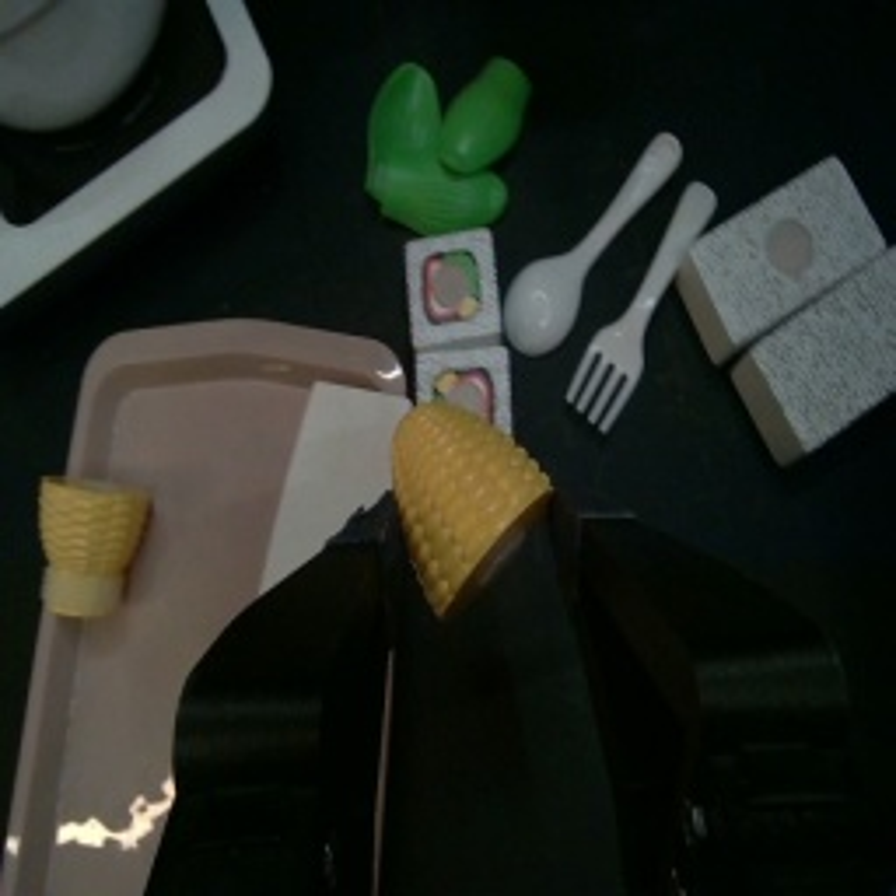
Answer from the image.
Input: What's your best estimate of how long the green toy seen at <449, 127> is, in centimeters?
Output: Around 5.3cm long.
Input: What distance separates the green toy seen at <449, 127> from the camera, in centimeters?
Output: Approximately 24.0cm.
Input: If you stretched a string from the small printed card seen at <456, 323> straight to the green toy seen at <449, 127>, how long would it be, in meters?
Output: They're about 0.072m apart.
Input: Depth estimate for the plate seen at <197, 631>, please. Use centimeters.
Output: 22.5cm from the camera.
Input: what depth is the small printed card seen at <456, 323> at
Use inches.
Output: 8.6in from the camera.
